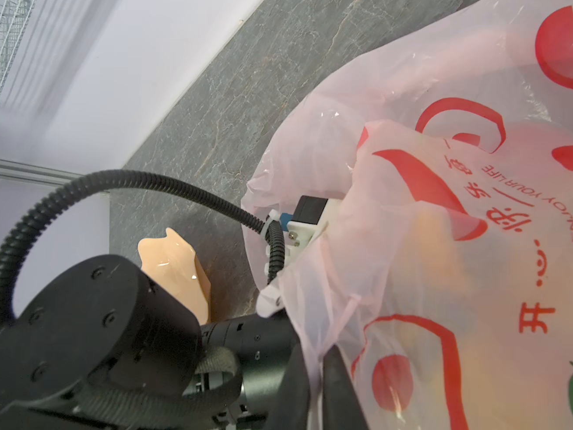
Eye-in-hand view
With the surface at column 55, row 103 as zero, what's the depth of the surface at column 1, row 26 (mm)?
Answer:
-289
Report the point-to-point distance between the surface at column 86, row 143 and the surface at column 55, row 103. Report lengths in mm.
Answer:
122
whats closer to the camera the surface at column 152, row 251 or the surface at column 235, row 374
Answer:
surface at column 235, row 374
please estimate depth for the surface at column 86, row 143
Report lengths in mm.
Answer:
762
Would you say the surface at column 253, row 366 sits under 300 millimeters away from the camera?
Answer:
yep
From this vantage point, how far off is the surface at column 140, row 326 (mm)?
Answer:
136
